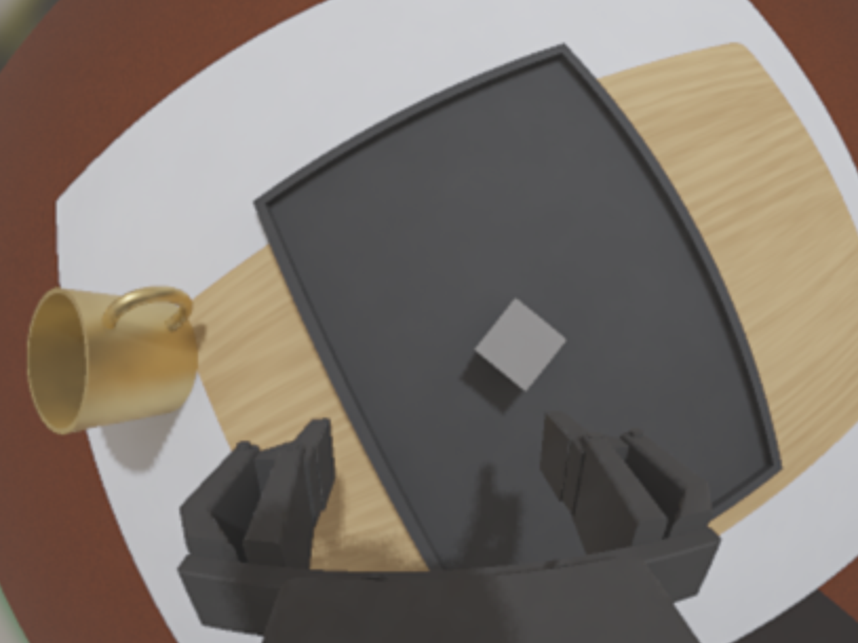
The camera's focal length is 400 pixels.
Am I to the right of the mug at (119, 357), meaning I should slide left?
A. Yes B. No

A.

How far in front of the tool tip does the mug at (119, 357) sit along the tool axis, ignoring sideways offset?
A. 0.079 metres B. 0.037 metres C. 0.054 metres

C.

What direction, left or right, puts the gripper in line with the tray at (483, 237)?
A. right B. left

A.

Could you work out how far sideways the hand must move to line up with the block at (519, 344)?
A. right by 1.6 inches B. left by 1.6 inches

A.

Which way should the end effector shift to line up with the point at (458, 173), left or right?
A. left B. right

B.

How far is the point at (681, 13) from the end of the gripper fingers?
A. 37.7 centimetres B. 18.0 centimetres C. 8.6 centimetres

A.

